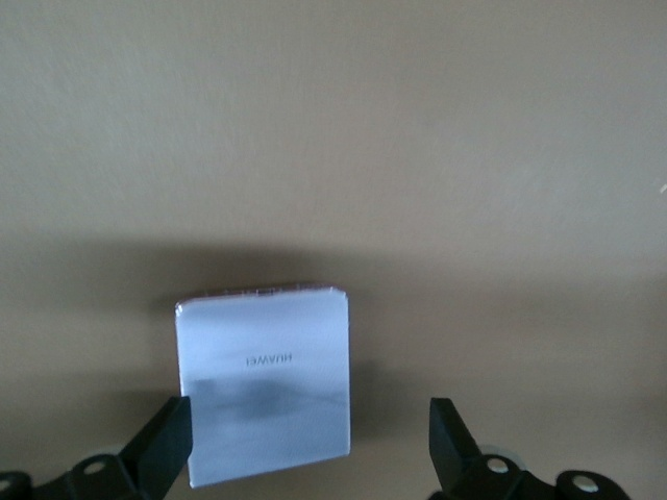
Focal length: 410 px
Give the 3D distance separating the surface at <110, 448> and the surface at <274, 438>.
7.2 centimetres
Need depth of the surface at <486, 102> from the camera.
21.0 centimetres
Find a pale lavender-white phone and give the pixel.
<263, 386>
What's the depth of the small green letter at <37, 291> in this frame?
I can't tell, because I don't see any small green letter.
